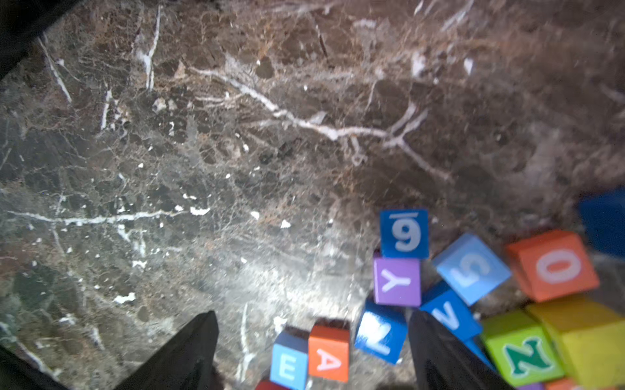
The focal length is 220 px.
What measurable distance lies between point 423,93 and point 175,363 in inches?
7.47

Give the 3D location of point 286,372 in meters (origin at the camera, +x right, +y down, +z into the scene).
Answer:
(-0.018, 0.129, 0.176)

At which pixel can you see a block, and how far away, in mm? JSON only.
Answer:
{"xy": [329, 354], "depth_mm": 165}

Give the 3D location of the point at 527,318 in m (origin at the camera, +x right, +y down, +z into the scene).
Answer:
(0.136, 0.069, 0.136)

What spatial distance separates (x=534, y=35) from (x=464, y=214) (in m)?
0.11

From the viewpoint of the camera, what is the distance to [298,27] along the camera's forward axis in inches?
6.81

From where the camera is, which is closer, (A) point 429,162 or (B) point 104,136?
(A) point 429,162

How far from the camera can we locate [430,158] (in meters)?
0.15

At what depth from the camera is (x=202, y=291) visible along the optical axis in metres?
0.21

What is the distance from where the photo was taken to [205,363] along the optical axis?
0.09m

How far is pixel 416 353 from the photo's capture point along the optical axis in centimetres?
8.8

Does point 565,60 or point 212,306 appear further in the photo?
point 212,306

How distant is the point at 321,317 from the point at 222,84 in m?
0.20

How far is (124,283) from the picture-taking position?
23.3cm

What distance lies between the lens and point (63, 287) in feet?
0.84

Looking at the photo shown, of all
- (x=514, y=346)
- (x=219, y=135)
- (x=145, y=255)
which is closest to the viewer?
(x=514, y=346)

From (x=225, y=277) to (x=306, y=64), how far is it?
0.604ft

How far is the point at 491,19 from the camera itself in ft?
0.46
